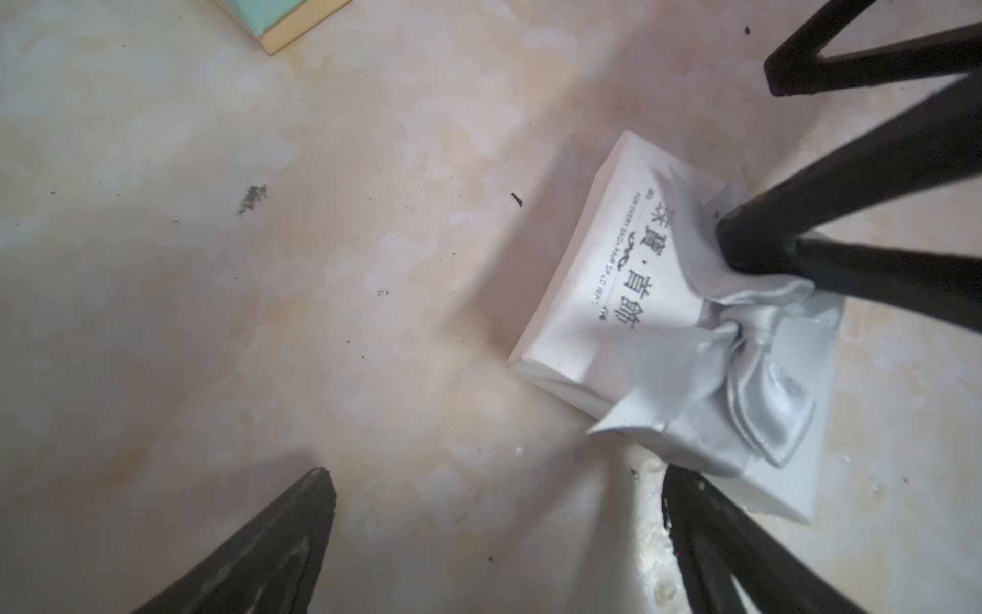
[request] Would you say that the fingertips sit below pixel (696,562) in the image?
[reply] no
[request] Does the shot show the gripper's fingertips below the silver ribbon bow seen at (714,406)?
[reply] yes
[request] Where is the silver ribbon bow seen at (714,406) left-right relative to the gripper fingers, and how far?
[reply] 50 mm right
